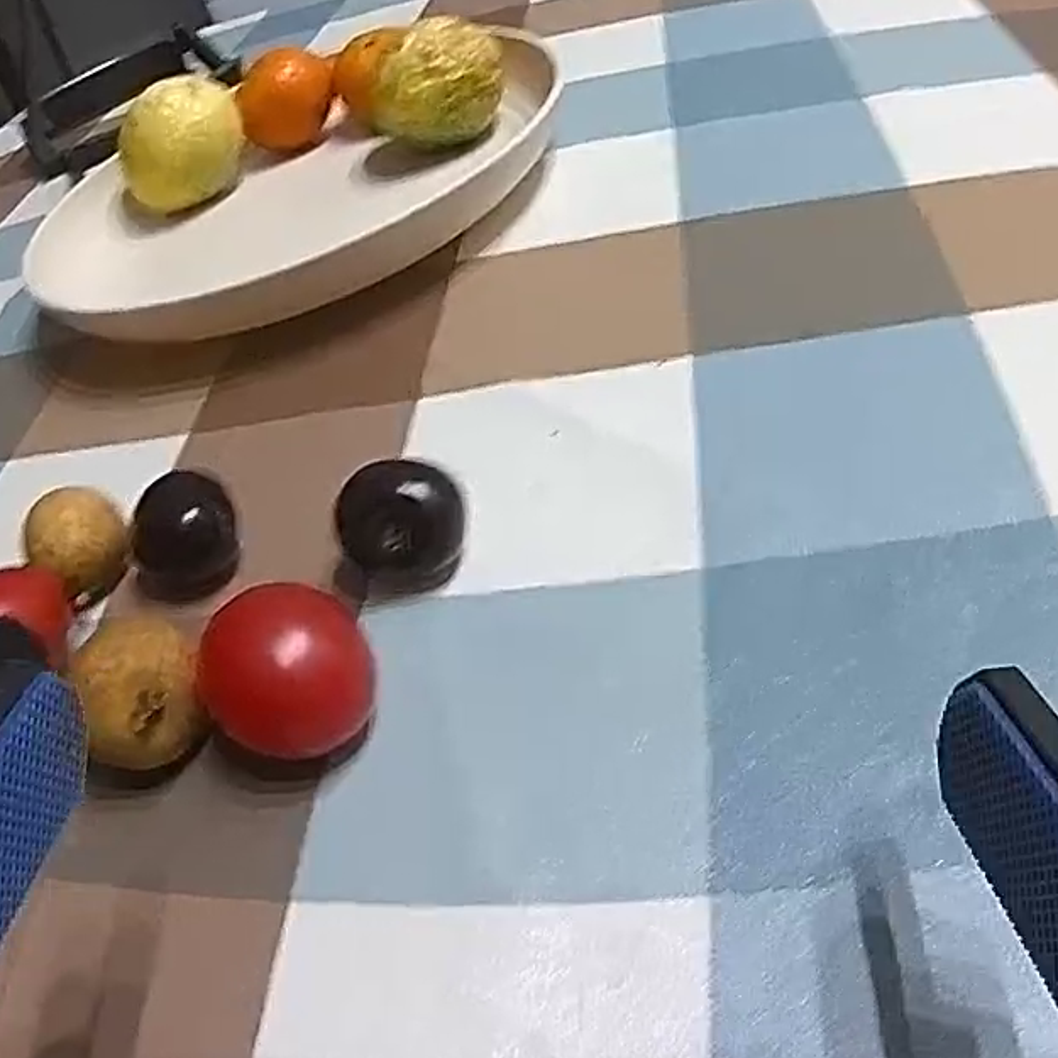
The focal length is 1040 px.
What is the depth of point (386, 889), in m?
0.15
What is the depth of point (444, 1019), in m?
0.13
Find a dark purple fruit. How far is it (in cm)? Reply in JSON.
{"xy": [187, 523], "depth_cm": 20.3}
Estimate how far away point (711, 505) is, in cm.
19.4
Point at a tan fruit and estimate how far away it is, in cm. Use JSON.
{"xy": [129, 676], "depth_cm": 16.5}
